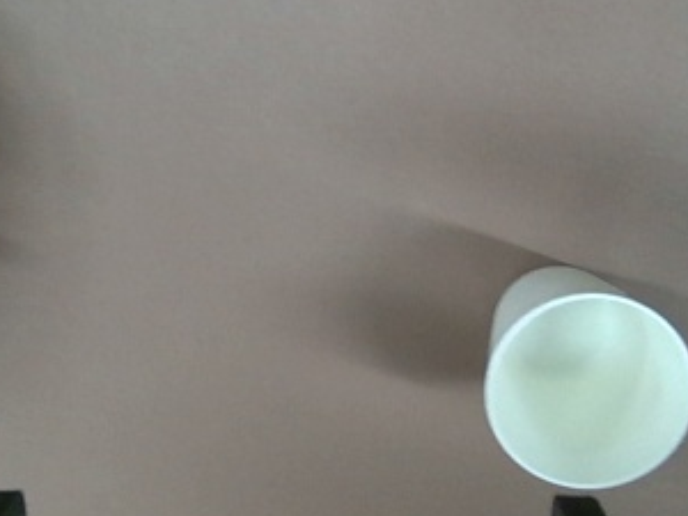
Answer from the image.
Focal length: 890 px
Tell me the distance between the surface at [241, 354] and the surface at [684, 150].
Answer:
Close to 8.7 inches.
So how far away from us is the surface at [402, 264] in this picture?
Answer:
Depth: 16.1 inches.
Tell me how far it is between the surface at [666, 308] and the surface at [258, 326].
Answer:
7.4 inches
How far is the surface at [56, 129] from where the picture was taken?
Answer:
15.8 inches from the camera.
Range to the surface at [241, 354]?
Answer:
Estimated at 16.7 inches.
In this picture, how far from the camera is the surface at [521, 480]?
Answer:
Close to 17.0 inches.
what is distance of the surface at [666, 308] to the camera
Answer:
Somewhere near 16.0 inches.
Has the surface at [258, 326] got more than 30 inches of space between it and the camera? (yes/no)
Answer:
no
